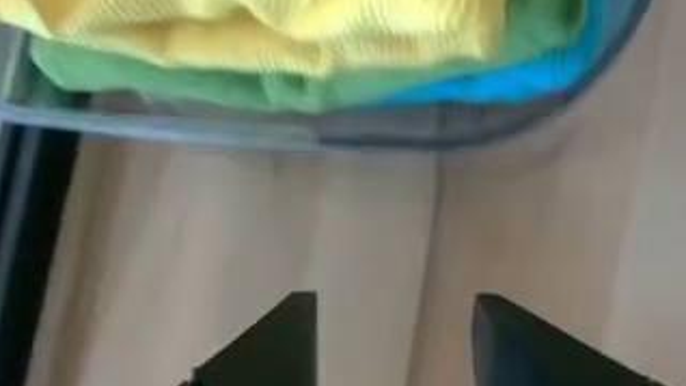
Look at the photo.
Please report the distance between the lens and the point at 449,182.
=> 207 mm.
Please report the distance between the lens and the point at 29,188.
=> 239 mm.
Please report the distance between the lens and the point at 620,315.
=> 188 mm.
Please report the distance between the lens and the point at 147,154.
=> 241 mm.
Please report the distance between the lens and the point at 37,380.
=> 244 mm.
